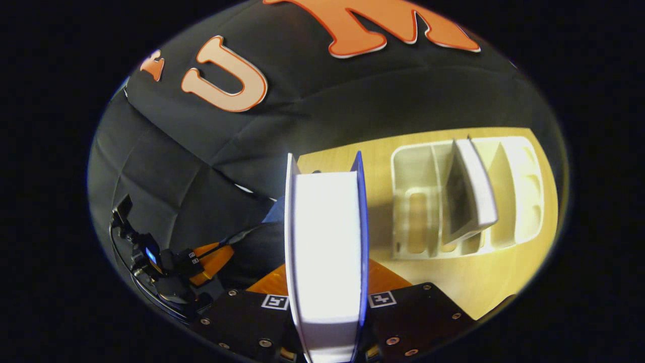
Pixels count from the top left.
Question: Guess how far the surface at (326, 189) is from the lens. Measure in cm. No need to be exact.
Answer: Around 10 cm.

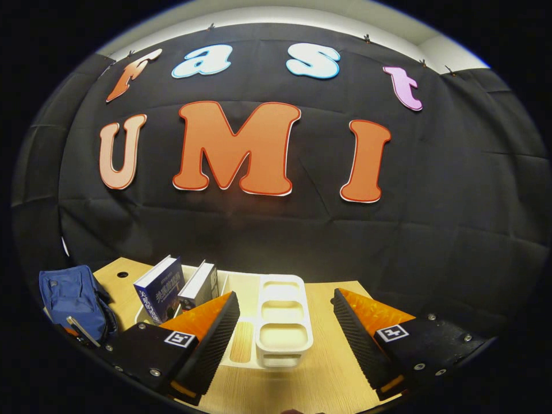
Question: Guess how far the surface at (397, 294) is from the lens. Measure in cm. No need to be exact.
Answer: Around 61 cm.

